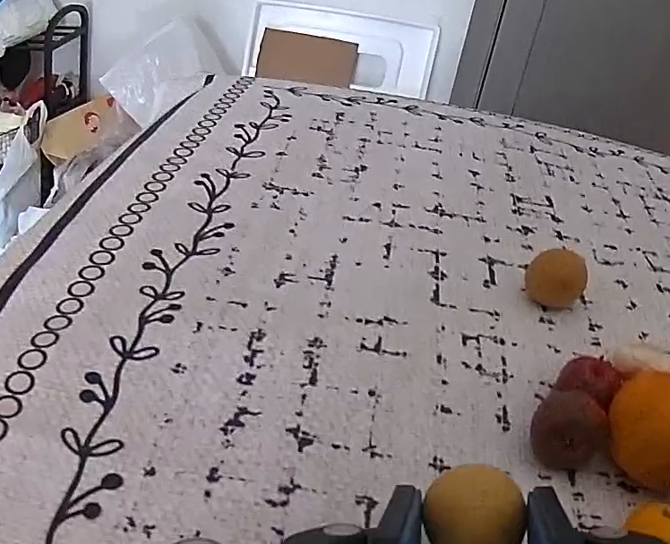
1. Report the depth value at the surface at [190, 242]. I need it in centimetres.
~28.6 cm
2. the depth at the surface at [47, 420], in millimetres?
~193 mm
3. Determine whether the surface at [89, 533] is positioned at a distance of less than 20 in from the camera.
yes
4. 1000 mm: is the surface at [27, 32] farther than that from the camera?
yes
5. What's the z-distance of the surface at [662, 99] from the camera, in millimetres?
~1574 mm
